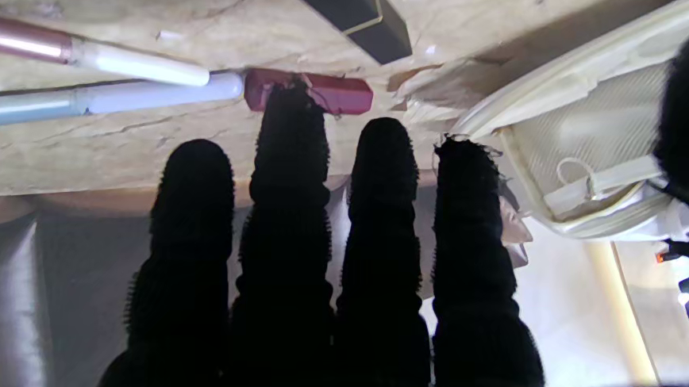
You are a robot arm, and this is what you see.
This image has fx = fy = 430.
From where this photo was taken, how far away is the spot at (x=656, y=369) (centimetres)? The spot at (x=656, y=369) sits about 107.0 cm away.
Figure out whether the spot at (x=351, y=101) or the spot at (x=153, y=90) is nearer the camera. Going with the spot at (x=153, y=90).
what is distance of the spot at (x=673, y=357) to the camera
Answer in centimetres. It's about 111.7 cm away.
